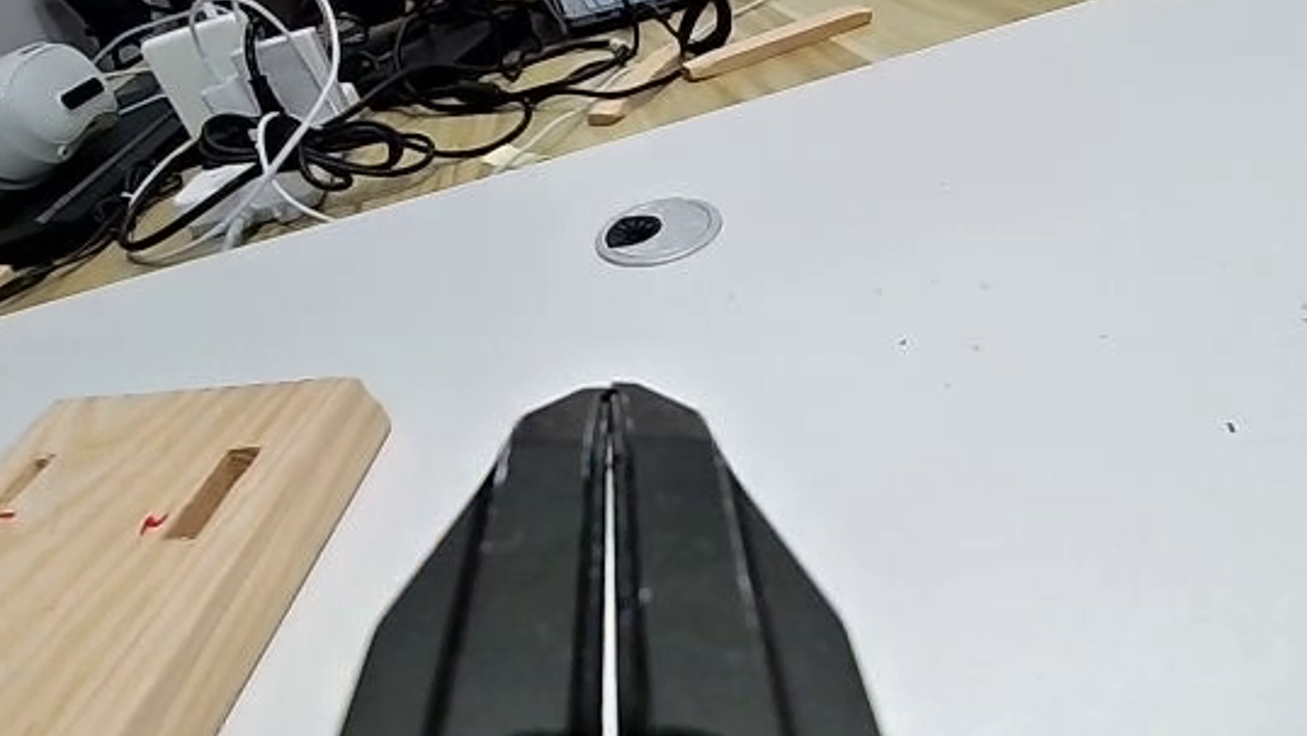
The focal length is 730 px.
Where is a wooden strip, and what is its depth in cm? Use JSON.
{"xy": [812, 30], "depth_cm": 50.1}
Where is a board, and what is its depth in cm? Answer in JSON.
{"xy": [44, 661], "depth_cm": 18.0}
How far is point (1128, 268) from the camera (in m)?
0.239
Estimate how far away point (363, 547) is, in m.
0.224
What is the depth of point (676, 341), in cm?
26.7
